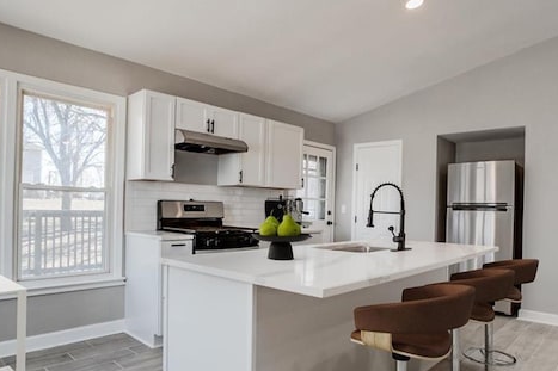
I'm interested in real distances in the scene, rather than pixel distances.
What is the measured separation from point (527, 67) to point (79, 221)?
5066 millimetres

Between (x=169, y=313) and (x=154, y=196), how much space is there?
213 centimetres

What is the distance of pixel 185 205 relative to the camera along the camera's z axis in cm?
412

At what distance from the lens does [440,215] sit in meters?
5.33

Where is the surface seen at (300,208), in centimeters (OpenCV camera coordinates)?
(25, 26, 446)

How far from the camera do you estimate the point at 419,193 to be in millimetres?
5339

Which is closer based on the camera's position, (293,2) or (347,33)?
(293,2)

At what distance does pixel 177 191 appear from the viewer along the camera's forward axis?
4112 mm

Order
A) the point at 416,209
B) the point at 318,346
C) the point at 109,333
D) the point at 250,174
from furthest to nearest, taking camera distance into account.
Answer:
the point at 416,209 > the point at 250,174 > the point at 109,333 > the point at 318,346

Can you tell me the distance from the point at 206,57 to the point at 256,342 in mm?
3067

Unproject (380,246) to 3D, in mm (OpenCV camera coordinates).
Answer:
(736, 445, 2824)

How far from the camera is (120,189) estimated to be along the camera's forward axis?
3.63 m

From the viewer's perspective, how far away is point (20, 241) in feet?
10.1

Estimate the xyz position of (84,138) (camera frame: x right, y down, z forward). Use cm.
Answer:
(-175, -41, 352)

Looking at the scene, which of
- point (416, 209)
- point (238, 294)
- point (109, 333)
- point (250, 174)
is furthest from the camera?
point (416, 209)

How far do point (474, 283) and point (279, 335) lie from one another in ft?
3.53

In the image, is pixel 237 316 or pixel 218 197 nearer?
pixel 237 316

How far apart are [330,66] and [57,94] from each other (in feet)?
9.01

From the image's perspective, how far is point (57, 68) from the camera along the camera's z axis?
130 inches

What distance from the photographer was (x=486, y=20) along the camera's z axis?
3998 mm

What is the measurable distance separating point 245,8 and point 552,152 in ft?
12.0

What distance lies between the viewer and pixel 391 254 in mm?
2371

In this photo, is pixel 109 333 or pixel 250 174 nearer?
pixel 109 333
